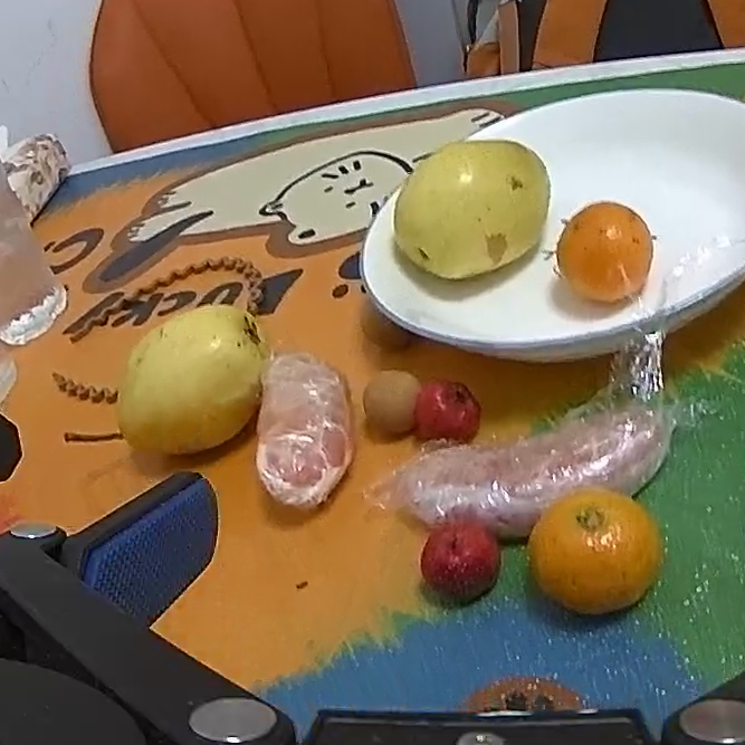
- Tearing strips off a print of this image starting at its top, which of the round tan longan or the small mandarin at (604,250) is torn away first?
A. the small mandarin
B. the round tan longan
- A
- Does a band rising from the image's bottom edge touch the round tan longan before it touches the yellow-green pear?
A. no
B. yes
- B
